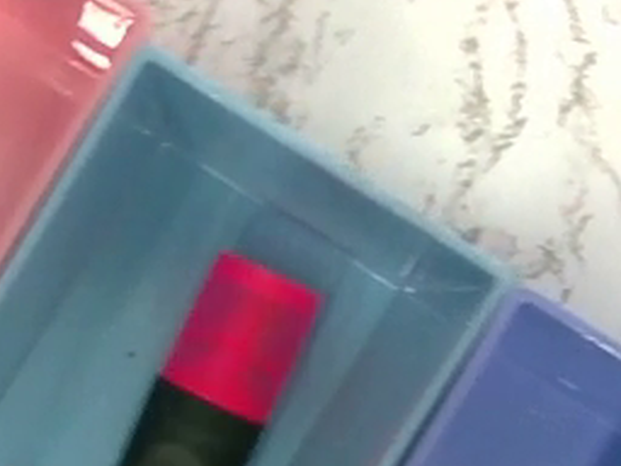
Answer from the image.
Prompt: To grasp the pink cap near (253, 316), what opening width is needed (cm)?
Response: 2.6cm

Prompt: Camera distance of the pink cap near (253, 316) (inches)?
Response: 8.3in

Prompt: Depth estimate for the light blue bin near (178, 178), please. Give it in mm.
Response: 223mm

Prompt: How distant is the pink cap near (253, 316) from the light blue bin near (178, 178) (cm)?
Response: 3.9cm

